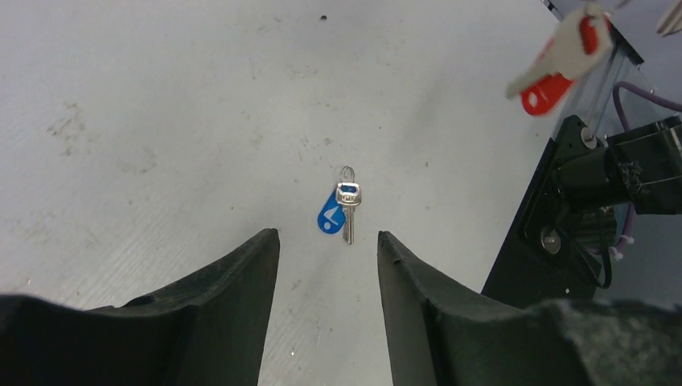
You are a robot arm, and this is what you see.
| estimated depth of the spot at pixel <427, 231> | 33 cm. |
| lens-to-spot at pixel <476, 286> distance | 34 cm. |
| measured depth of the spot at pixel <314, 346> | 27 cm. |
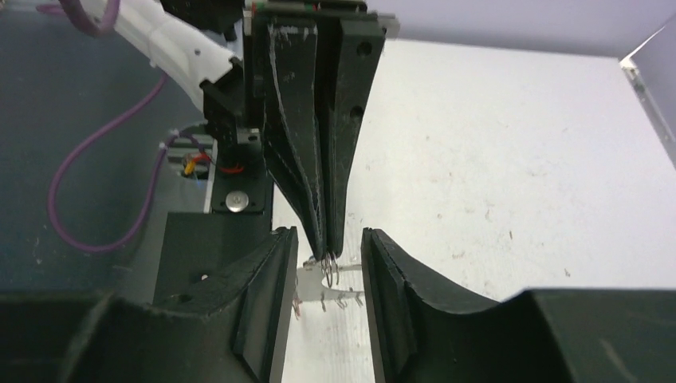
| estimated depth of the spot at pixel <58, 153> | 47 cm. |
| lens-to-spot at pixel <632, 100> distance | 68 cm. |
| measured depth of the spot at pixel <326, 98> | 18 cm. |
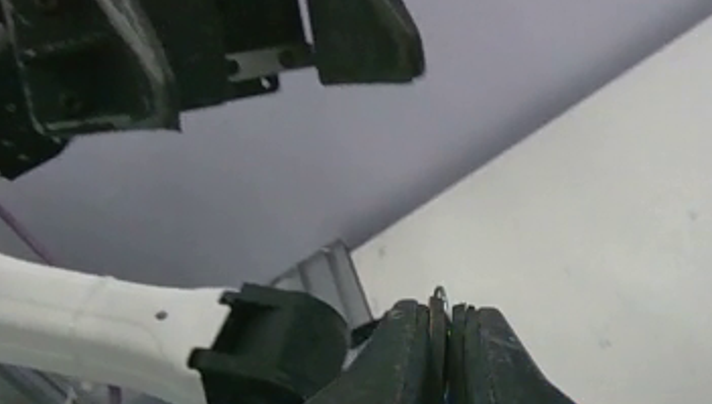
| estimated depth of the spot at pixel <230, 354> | 51 cm. |
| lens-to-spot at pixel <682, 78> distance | 74 cm. |
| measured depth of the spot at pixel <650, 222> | 62 cm. |
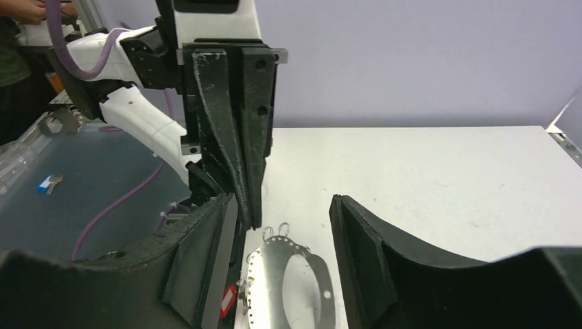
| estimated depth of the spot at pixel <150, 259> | 7 cm. |
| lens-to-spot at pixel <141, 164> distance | 66 cm. |
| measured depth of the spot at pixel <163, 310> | 7 cm. |
